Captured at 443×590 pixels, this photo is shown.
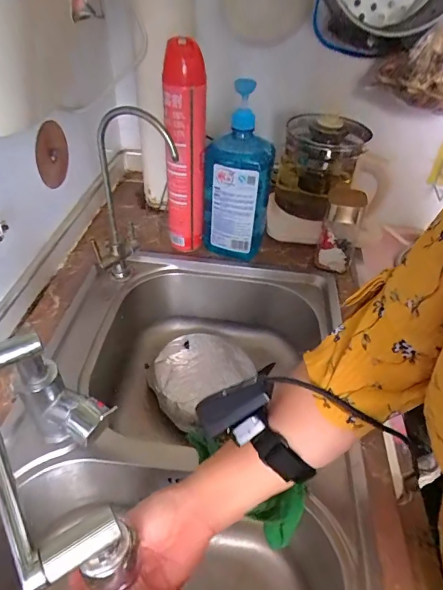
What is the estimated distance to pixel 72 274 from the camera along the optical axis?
2.223 feet

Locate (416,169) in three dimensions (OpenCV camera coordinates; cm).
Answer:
(45.6, -29.4, 89.9)

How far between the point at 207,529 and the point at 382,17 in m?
0.816

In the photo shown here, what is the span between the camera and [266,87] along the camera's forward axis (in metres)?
0.792

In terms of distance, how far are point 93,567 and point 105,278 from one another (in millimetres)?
451

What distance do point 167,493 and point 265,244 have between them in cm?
51.3

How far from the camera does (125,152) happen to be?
939 millimetres

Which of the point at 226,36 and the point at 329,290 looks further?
the point at 226,36

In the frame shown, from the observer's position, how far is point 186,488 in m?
0.356

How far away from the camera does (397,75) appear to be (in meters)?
0.682

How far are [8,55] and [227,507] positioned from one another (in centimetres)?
53.7

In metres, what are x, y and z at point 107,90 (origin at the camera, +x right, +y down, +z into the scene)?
(-0.199, -0.357, 0.671)

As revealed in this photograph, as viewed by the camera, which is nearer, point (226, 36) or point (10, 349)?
point (10, 349)

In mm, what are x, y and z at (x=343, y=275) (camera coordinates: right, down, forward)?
(226, -36, 710)

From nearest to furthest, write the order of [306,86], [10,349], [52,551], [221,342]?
1. [52,551]
2. [10,349]
3. [221,342]
4. [306,86]

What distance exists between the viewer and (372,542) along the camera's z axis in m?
0.397

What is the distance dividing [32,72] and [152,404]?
520 millimetres

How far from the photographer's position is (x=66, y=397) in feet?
1.366

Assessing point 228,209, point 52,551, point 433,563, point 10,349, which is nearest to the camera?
point 52,551

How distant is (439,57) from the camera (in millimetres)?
629

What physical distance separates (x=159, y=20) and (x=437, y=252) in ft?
1.885

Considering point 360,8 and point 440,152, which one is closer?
point 360,8

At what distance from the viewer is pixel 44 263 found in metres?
0.648
